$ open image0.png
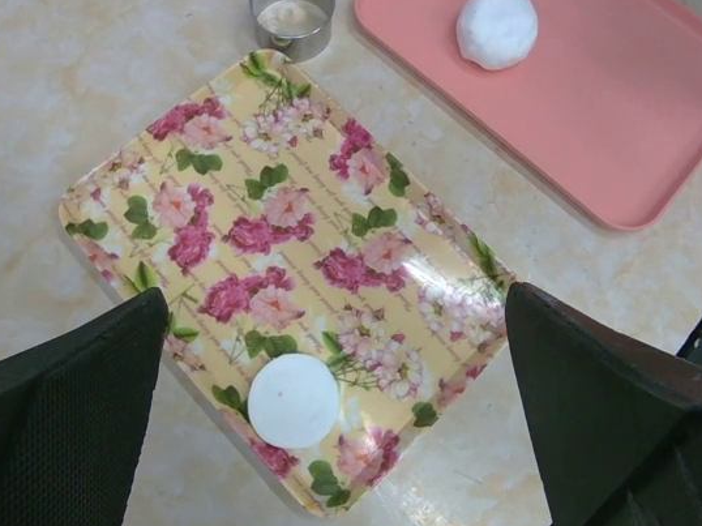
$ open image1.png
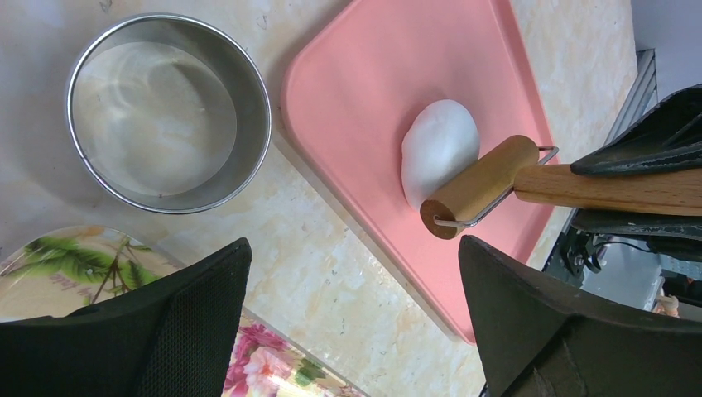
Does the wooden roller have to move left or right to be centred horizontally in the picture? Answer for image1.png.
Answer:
Left.
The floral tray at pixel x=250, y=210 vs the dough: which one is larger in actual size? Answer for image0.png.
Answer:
The floral tray.
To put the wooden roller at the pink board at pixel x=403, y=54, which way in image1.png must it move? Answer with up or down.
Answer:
Up.
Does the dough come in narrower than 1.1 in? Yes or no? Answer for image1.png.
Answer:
No.
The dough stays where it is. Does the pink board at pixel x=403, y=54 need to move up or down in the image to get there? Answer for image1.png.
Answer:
Down.
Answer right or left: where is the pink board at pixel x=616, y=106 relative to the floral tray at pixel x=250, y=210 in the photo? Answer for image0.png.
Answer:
Right.
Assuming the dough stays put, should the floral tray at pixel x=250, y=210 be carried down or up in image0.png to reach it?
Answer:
Up.
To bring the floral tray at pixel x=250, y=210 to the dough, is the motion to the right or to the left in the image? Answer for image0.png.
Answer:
Right.
